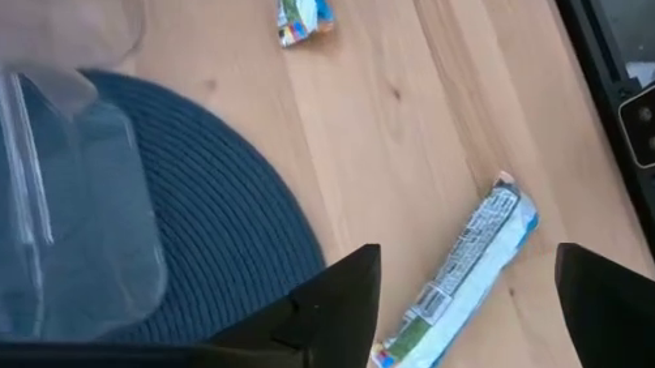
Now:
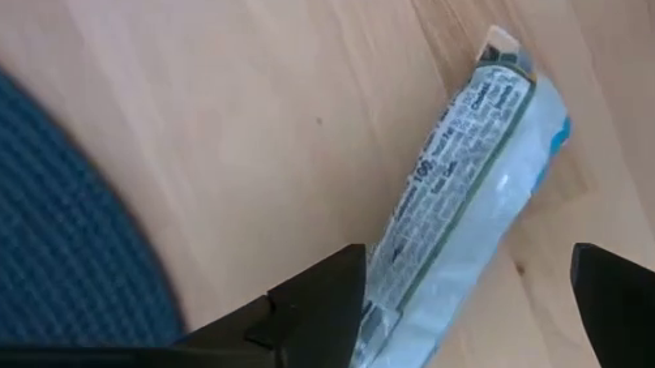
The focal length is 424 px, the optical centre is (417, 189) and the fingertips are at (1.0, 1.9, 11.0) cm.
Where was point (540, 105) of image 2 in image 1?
[522, 206]
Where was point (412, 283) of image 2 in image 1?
[459, 283]
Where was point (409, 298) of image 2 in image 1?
[456, 290]
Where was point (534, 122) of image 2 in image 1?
[519, 214]
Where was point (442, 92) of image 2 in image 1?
[476, 197]
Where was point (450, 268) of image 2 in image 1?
[477, 279]
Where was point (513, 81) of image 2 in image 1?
[509, 195]
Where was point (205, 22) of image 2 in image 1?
[369, 159]
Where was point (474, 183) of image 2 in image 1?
[490, 239]
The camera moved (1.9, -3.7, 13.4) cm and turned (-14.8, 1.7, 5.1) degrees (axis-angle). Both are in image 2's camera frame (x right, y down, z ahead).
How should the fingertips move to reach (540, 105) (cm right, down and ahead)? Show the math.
In image 1: (522, 206)
Lens distortion: small
Corrected for the turn = (522, 206) rotated by (14.8, -1.7, -5.1) degrees = (507, 86)
Parallax in x = 507 − 540 = -33 px
Pixels from centre = 507 − 417 = 90 px
Depth = (focal length × move right − pixels from centre × move ahead) / parallax = (424 × 1.9 − 90 × 13.4) / (-33) = (805.6 − 1206) / (-33) = -400.4 / (-33) = 12.1 cm
Right of the camera = (x − centre x) × depth / focal length = (540 − 417) × 12.1 / 424 = 3.5 cm
Down from the camera = (y − centre y) × depth / focal length = (105 − 189) × 12.1 / 424 = -2.4 cm
Offset = (right, down, depth) − fingertips = (3.5, -2.4, 12.1) − (1.0, 1.9, 11.0) = (2.5, -4.3, 1.1) cm
Between the fingers? no
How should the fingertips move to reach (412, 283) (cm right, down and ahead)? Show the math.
In image 1: (459, 283)
Lens distortion: small
Corrected for the turn = (459, 283) rotated by (14.8, -1.7, -5.1) degrees = (449, 169)
Parallax in y = 169 − 283 = -114 px
Pixels from centre = 169 − 189 = -20 px
Depth = (focal length × move down − pixels from centre × move ahead) / parallax = (424 × (-3.7) − (-20) × 13.4) / (-114) = (-1568.8 − (-268)) / (-114) = -1300.8 / (-114) = 11.4 cm
Right of the camera = (x − centre x) × depth / focal length = (412 − 417) × 11.4 / 424 = -0.1 cm
Down from the camera = (y − centre y) × depth / focal length = (283 − 189) × 11.4 / 424 = 2.5 cm
Offset = (right, down, depth) − fingertips = (-0.1, 2.5, 11.4) − (1.0, 1.9, 11.0) = (-1.1, 0.6, 0.4) cm
Between the fingers? yes
